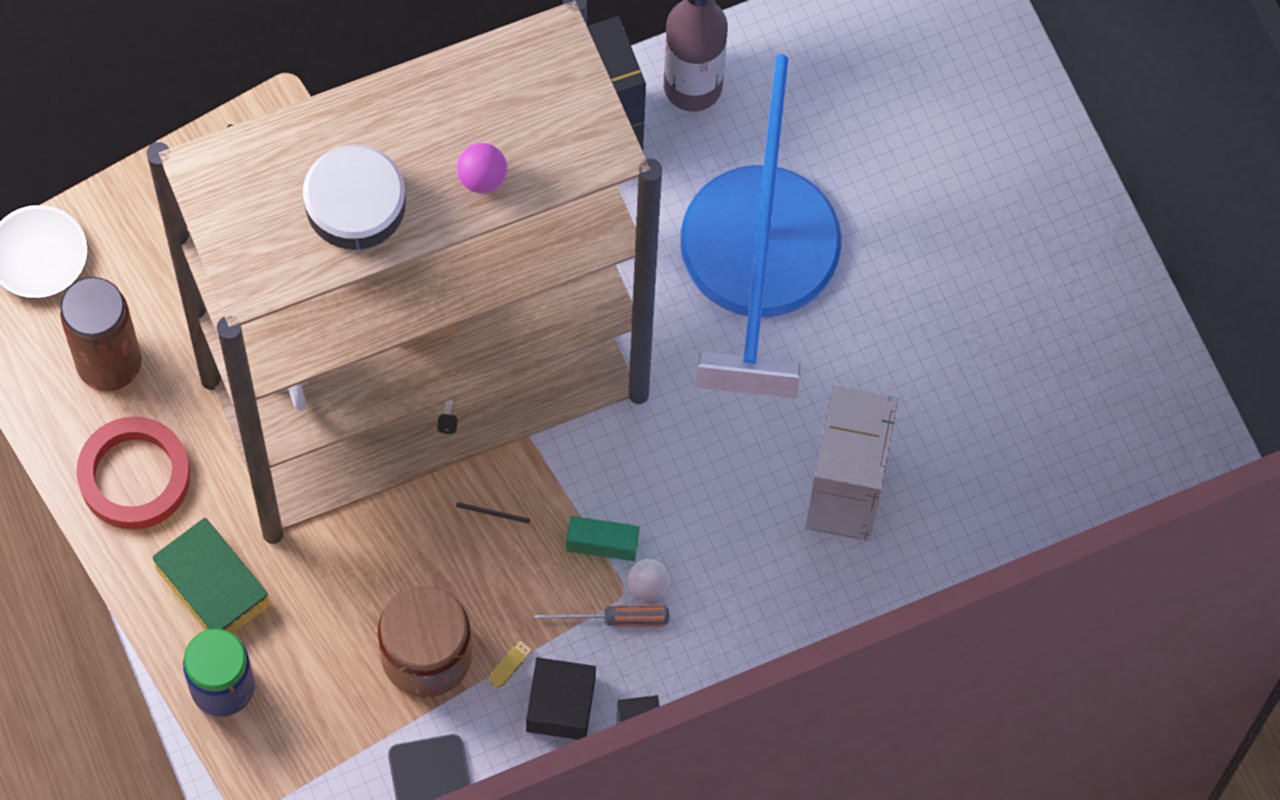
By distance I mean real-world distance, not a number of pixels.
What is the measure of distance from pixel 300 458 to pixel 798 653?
768mm

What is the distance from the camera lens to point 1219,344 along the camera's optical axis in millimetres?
4016

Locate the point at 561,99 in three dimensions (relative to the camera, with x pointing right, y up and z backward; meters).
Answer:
(-0.067, 0.257, -3.527)

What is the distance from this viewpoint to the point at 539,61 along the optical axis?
139.34 inches

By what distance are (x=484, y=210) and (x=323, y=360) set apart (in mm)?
244

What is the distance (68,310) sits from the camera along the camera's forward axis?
389.1 centimetres

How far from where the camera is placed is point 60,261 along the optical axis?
4.068 metres

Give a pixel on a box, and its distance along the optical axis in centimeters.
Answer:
(560, 698), 388.7 centimeters

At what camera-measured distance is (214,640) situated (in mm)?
3841

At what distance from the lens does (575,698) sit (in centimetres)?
388.7

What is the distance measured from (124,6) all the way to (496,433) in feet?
2.098

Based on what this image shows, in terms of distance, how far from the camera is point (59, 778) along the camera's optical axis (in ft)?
15.793

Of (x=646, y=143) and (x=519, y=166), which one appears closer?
(x=519, y=166)

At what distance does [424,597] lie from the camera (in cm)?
385.9

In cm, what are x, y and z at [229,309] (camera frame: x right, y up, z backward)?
(-34.4, 7.6, -345.7)

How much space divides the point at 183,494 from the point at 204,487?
2.5 centimetres

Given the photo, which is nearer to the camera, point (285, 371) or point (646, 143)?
point (285, 371)

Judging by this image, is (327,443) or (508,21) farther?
(508,21)
